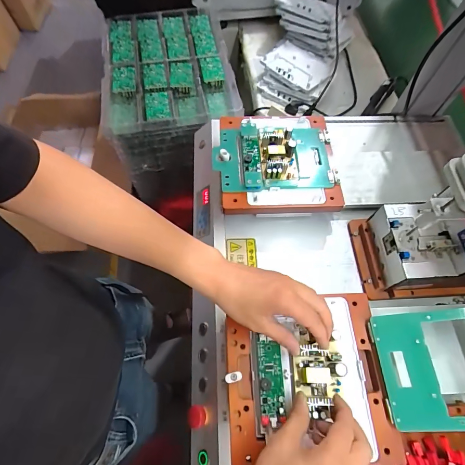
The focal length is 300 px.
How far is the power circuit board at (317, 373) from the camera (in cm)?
36.3
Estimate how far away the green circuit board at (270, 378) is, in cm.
36.5
